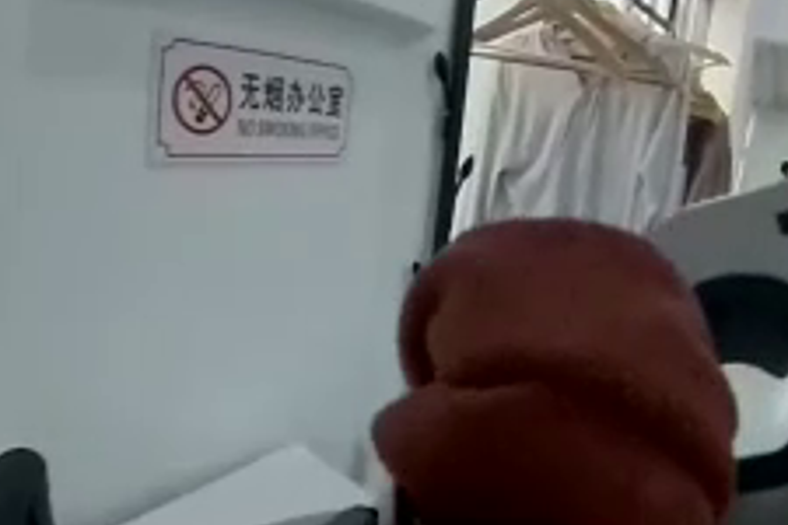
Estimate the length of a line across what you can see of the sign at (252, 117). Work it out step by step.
Real span ≈ 11.5 cm
Opposite edges: (252, 50), (252, 162)
Span in the image = 162 − 50 = 112 px
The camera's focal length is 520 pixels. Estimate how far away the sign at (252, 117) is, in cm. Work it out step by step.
Depth = focal length × real span ÷ span in the image = 520 × 11.5 ÷ 112 = 53.4 cm
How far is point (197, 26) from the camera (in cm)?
45.2
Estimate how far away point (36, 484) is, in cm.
32.7
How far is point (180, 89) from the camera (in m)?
0.460
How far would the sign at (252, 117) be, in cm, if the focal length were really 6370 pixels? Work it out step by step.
Depth = focal length × real span ÷ span in the image = 6370 × 11.5 ÷ 112 = 654.1 cm
